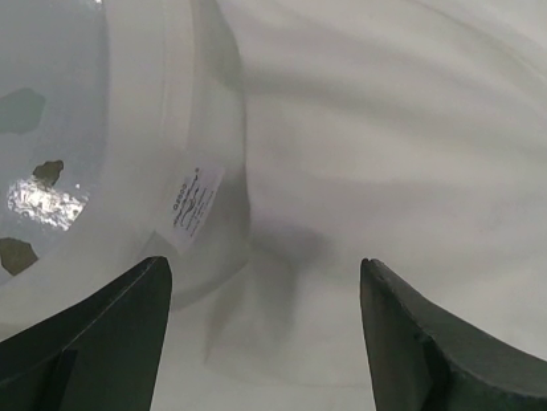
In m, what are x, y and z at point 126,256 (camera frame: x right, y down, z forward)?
(-0.054, 0.018, 0.192)

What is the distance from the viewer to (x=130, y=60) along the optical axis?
0.582 feet

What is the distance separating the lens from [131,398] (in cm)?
11.3

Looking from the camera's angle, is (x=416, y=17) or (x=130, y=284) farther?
(x=416, y=17)

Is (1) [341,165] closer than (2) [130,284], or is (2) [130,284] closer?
(2) [130,284]

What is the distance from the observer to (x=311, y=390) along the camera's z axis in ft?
0.700

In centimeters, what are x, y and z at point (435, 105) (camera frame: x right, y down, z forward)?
(6.2, -3.8, 19.4)

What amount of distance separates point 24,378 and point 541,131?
0.200 meters

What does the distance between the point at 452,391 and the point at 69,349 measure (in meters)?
0.059

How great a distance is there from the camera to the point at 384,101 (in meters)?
0.192

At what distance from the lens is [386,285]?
11.7 centimetres

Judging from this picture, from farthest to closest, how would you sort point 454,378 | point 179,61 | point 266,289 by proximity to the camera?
point 266,289 > point 179,61 > point 454,378

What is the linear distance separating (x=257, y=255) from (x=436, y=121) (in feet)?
0.282

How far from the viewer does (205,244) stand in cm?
19.5

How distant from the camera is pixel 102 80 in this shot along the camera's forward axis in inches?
6.99

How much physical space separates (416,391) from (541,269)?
0.157 metres

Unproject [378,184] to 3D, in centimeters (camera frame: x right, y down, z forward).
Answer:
(4.1, -0.8, 19.9)

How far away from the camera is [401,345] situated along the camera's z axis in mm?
97

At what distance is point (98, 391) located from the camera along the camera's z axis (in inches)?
3.72

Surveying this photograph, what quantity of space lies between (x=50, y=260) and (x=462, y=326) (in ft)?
0.487

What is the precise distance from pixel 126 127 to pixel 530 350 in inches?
7.56

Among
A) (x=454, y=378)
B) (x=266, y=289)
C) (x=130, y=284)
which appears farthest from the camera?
(x=266, y=289)

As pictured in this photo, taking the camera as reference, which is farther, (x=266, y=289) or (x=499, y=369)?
(x=266, y=289)
